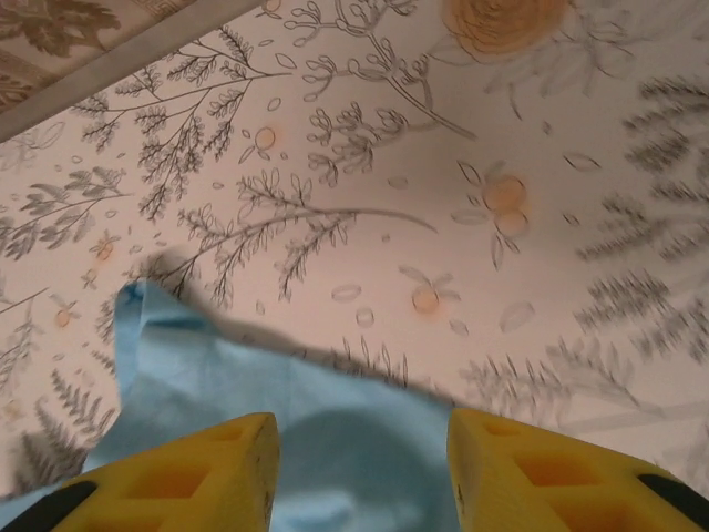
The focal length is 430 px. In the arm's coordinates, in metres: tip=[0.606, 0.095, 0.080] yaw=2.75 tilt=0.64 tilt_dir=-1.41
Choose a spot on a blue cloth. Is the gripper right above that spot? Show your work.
Blue cloth: at (362, 442)
Spot straight below the gripper: (422, 385)
Error right in the image ≈ -0.020 m
Error up in the image ≈ -0.019 m
Image right, in the arm's axes = (cos(yaw), sin(yaw)) = (cos(2.75), sin(2.75)) = (-0.924, 0.382)
Image up, in the arm's axes = (-sin(yaw), cos(yaw)) = (-0.382, -0.924)
Move = error right * image right + error up * image up = -0.020 * (-0.924, 0.382) + (-0.019) * (-0.382, -0.924) = (0.026, 0.010) m
Target = tip + move = (0.606, 0.095) + (0.026, 0.010) = (0.632, 0.105) m
Distance to move = sqrt(0.026^2 + 0.010^2) = 0.028 m
Lined up (within 0.02 m)? 0.028 >= 0.02, so no
